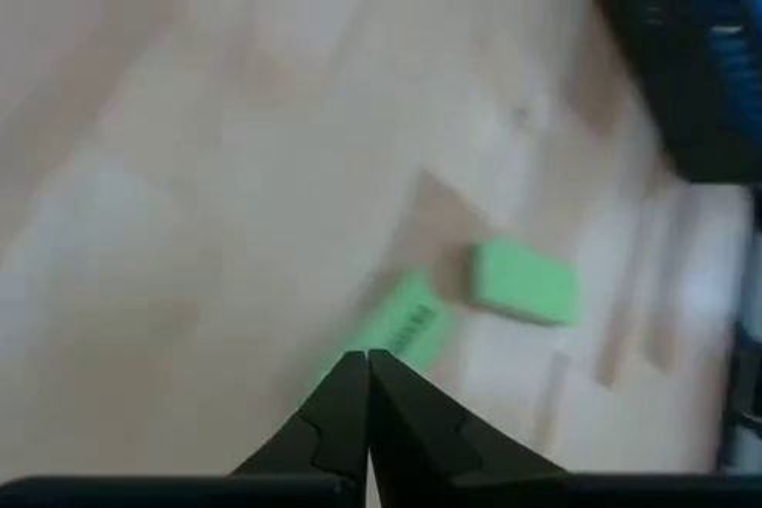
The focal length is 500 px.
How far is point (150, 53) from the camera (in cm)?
12.6
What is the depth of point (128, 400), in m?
0.118
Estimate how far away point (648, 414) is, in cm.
23.5
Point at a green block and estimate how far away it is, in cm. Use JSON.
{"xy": [525, 284], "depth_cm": 17.8}
